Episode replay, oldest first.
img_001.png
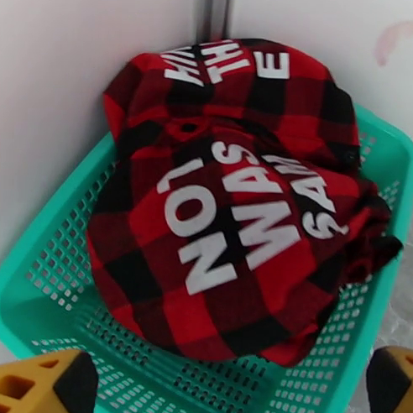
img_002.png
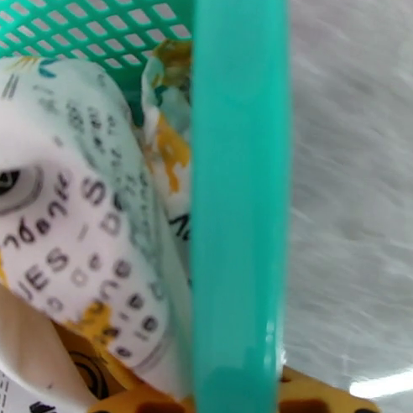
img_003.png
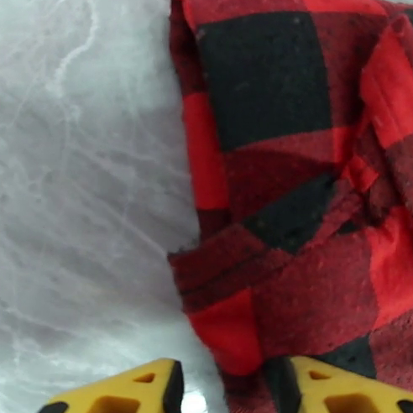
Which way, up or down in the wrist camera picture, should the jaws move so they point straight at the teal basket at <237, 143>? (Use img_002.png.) up
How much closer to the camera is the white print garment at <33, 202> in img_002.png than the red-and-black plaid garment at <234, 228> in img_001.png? 17.4 cm
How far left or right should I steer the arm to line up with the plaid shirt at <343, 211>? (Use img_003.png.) 3.4 cm right
